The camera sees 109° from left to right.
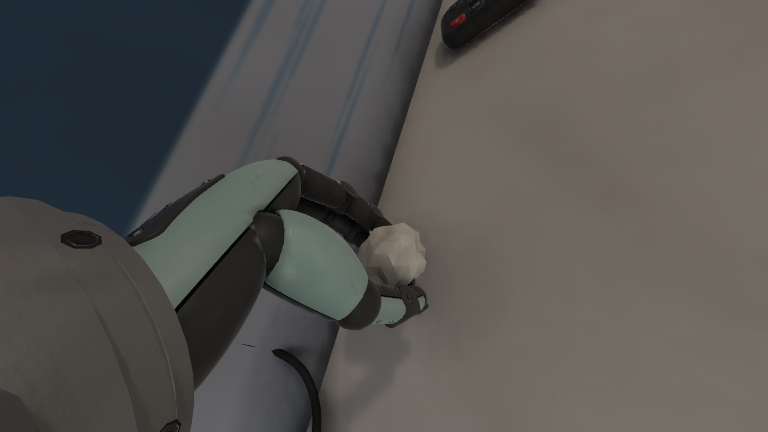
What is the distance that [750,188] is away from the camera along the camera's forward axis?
98mm

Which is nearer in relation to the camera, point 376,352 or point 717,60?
point 717,60

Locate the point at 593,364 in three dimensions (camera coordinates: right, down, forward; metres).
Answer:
(0.083, 0.059, 0.109)

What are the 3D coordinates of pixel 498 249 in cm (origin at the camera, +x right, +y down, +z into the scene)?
(6.3, 1.9, 15.2)

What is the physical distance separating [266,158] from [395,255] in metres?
0.120

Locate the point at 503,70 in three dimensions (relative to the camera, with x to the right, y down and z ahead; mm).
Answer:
(86, -105, 197)

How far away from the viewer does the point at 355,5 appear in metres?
0.236

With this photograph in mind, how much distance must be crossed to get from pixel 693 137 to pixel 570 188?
4.6 cm

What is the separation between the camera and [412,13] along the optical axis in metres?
0.286

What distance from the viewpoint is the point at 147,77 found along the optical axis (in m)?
0.146

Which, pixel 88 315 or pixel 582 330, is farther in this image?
pixel 582 330

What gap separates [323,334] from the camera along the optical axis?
0.226 m

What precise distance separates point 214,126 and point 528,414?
0.222 m

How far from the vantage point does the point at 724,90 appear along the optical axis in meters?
0.113

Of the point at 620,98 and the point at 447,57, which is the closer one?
the point at 620,98

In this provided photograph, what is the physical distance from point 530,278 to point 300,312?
162 mm

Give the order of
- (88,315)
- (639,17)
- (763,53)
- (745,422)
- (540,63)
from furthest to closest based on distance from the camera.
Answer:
1. (540,63)
2. (639,17)
3. (763,53)
4. (745,422)
5. (88,315)

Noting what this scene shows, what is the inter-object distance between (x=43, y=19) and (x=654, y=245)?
0.908 ft

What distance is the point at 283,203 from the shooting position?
89mm

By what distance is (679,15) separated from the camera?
134mm

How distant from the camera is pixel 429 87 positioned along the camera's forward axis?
0.250 meters

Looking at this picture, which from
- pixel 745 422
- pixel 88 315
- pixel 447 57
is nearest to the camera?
pixel 88 315

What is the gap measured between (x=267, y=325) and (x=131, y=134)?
0.456ft
